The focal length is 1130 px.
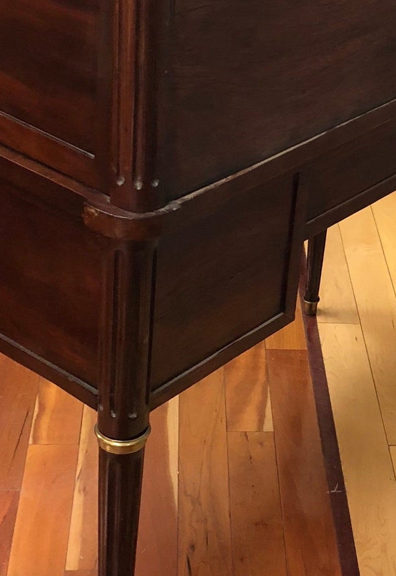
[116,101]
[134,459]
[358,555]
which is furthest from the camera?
[358,555]

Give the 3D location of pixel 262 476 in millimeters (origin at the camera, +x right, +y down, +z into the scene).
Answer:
(117, 336, 2054)

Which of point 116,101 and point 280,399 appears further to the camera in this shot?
point 280,399

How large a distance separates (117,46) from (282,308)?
0.53m

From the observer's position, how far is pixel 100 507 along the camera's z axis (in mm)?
1369

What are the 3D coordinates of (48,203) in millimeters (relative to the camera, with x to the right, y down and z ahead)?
(-160, -91, 1207)

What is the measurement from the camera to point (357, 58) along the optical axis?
131 centimetres

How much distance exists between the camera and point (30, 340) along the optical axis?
4.51 feet

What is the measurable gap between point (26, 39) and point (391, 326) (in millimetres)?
1502

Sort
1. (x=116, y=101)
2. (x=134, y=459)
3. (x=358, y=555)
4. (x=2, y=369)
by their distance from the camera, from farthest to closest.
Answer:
(x=2, y=369) → (x=358, y=555) → (x=134, y=459) → (x=116, y=101)

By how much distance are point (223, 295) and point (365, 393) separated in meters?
1.00

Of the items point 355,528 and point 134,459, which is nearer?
point 134,459

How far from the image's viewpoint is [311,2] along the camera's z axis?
1.19m

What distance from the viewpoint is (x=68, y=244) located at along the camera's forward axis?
124cm

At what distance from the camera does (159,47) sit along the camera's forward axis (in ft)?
3.34

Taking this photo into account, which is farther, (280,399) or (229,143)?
(280,399)

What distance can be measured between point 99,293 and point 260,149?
0.24 metres

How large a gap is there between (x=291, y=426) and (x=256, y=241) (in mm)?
901

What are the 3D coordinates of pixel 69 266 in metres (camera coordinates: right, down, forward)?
(-0.14, -0.02, 1.26)

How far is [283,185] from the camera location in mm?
1330

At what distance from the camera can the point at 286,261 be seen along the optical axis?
1.41 m

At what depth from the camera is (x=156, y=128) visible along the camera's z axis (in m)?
1.06

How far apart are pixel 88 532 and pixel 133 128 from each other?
1024 mm
